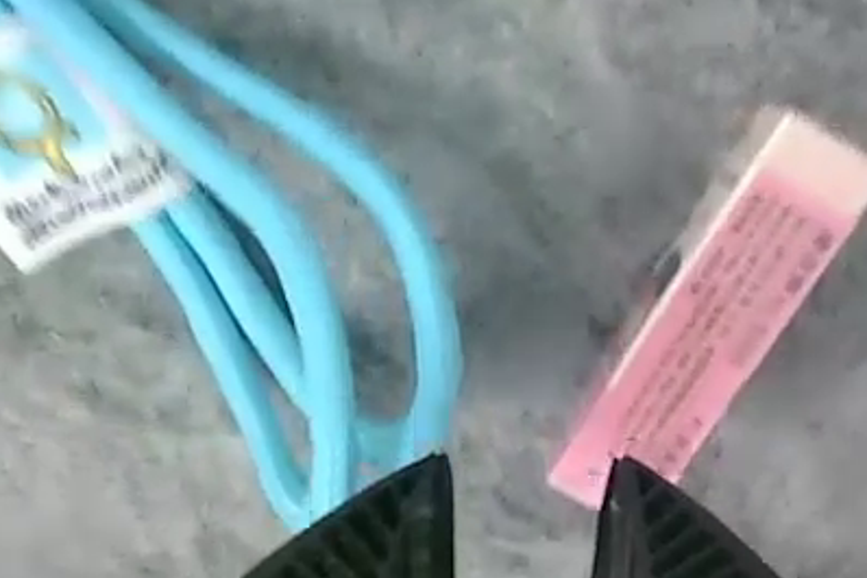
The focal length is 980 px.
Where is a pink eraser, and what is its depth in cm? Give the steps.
Position in the image: (726, 326)
Endpoints: (586, 506), (829, 131)
Apparent size = √((829 - 586)² + (506 - 131)²) = 447 px
True size ≈ 6.1 cm
Distance = focal length × true size / apparent size = 980 × 6.1 / 447 = 13.4 cm
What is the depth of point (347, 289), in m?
0.144
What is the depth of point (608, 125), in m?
0.136
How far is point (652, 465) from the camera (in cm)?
13.9
